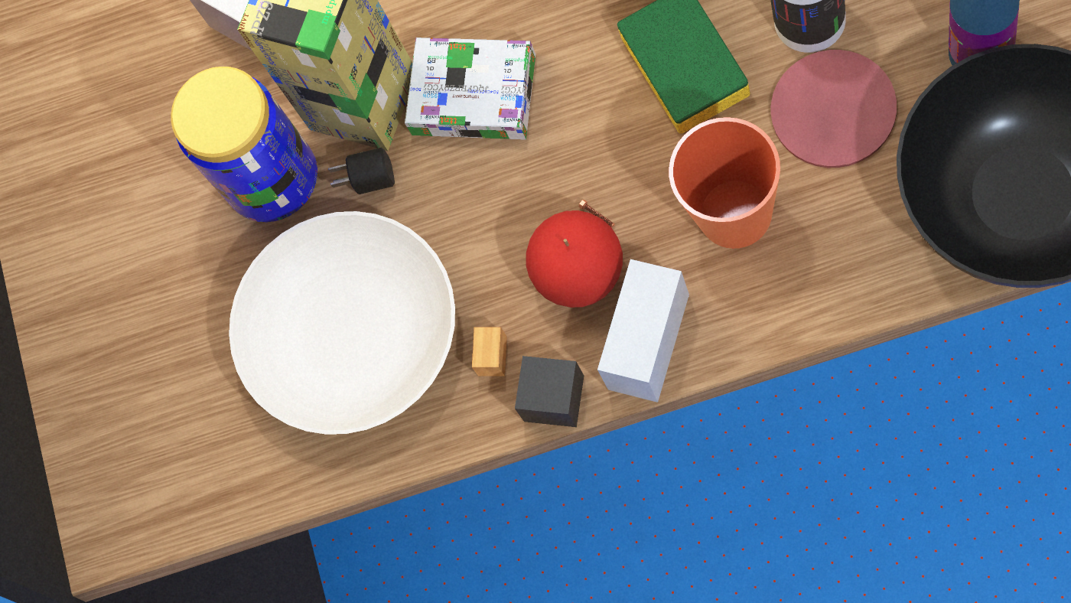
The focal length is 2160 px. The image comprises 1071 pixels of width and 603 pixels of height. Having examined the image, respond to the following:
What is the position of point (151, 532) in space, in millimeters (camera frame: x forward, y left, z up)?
(1627, 289, -174)

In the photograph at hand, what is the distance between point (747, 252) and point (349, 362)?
1.021 ft

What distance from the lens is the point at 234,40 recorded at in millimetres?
1738

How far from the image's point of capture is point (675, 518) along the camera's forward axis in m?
2.454

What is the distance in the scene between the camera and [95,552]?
64.19 inches

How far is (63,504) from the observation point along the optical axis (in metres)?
1.646

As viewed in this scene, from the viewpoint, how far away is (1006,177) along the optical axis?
1593 millimetres

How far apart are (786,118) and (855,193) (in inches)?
3.14

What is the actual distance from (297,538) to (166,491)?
82.9 cm

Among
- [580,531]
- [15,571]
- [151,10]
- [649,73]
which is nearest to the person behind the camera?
[15,571]

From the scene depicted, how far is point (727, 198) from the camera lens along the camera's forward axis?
1624 mm

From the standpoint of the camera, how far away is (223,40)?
5.710 feet

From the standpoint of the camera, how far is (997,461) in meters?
2.412

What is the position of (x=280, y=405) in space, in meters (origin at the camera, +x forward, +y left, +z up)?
(1.612, 0.190, -0.078)

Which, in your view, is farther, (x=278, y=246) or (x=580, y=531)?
(x=580, y=531)

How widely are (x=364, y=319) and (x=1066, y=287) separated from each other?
109.5 cm

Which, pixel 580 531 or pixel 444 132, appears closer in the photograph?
pixel 444 132
